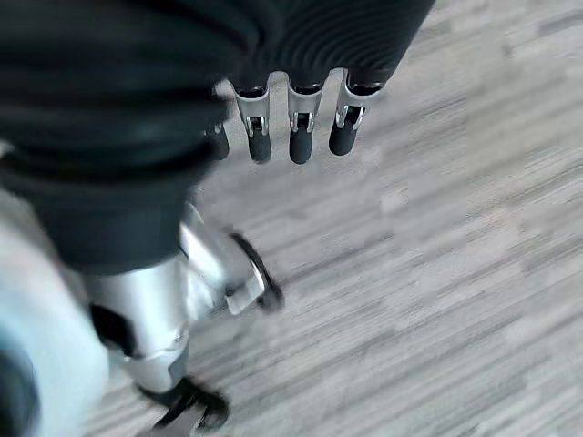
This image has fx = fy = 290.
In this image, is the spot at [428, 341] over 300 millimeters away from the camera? Yes
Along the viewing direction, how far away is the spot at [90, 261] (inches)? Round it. The spot at [90, 261] sits 4 inches from the camera.
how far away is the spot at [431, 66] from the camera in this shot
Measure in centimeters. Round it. Looking through the camera, the spot at [431, 66] is about 62 centimeters away.
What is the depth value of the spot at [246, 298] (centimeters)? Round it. The camera is separated from the spot at [246, 298] by 34 centimeters.
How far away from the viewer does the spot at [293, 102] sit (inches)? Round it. The distance between the lens and the spot at [293, 102] is 5 inches.
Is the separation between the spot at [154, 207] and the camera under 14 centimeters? Yes
